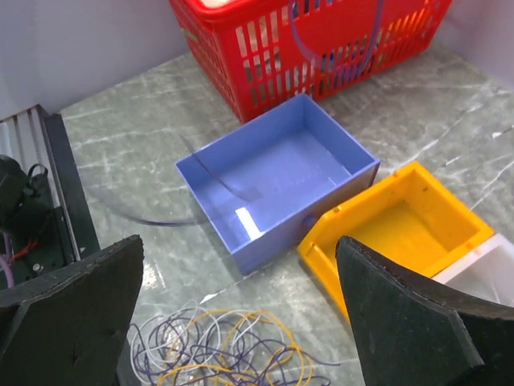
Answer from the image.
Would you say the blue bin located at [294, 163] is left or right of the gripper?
Right for the blue bin located at [294, 163].
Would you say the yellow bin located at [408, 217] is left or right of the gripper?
Right for the yellow bin located at [408, 217].
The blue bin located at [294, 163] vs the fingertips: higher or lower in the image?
The blue bin located at [294, 163] is higher in the image.
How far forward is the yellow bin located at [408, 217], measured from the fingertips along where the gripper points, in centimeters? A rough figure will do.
20 cm from the fingertips.
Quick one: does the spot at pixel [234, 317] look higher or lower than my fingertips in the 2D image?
The spot at pixel [234, 317] is lower in the 2D image.
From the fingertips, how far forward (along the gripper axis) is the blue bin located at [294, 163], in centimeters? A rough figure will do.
Around 31 cm forward.
